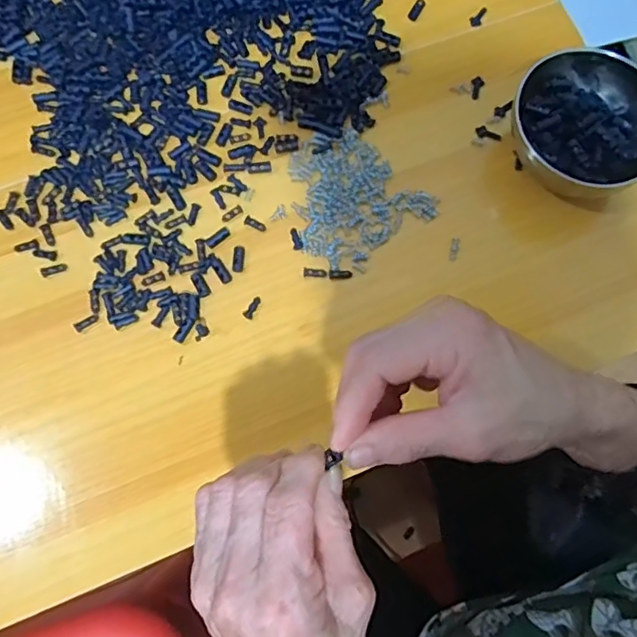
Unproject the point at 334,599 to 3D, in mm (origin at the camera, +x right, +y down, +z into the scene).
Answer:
(7, 120, 243)

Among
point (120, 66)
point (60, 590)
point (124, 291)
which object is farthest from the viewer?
point (120, 66)

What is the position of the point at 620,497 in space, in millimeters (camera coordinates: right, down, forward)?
(159, 94, 290)

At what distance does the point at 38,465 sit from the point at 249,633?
0.786 feet

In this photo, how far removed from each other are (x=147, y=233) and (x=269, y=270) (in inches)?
3.76

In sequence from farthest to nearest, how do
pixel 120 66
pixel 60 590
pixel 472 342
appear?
pixel 120 66
pixel 60 590
pixel 472 342

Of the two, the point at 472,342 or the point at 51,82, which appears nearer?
the point at 472,342

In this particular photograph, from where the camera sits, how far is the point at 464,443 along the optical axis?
0.807 feet

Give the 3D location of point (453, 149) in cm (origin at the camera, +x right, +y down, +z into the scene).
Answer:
(10.9, -13.6, 45.2)

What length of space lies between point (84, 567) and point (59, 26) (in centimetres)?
41.4

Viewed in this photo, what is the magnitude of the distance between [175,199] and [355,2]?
0.23 m

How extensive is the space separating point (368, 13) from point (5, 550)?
1.578 feet

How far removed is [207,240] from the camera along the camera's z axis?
0.43 m

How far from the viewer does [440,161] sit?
17.60 inches

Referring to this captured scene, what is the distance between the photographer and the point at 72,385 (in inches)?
16.15

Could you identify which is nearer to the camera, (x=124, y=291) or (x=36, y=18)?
(x=124, y=291)

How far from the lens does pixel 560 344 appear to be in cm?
40.5

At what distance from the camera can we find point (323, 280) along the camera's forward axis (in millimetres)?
424

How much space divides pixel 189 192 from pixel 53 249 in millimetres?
107

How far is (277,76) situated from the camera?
1.537 feet

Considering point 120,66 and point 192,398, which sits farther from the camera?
point 120,66

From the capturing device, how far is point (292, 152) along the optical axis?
450mm

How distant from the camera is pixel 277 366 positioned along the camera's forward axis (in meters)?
0.41
